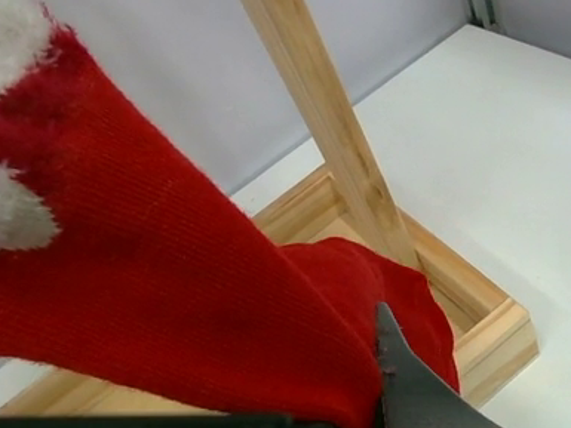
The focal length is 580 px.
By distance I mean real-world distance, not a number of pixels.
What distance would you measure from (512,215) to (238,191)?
0.30 meters

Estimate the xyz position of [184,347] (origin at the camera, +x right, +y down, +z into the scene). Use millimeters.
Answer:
(-13, 17, 75)

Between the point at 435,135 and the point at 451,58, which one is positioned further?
the point at 451,58

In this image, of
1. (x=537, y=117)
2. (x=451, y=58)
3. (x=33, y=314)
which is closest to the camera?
(x=33, y=314)

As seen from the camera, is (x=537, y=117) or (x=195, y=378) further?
(x=537, y=117)

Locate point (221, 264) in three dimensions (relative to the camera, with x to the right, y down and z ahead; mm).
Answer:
(-8, 7, 76)

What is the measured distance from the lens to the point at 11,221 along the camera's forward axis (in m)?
0.07

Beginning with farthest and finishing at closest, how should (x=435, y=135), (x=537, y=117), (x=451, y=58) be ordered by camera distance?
(x=451, y=58), (x=435, y=135), (x=537, y=117)

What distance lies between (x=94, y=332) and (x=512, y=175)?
45.5cm

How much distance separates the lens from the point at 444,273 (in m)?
0.37

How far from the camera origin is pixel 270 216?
495mm

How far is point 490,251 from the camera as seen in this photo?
42.8cm

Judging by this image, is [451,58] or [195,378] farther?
[451,58]

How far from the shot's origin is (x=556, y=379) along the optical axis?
1.108 ft

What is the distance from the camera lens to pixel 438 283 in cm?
39.8

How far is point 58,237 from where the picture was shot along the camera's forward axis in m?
0.07

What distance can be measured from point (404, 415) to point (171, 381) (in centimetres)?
3.1

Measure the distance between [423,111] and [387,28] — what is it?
0.13 metres

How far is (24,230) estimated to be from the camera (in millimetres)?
68

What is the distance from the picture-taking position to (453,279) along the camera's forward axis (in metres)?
0.36

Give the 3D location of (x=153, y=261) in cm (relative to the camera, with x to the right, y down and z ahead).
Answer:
(-1.6, 0.6, 7.4)

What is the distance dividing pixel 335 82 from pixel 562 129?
0.27 metres

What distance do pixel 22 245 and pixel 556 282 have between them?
0.39 metres
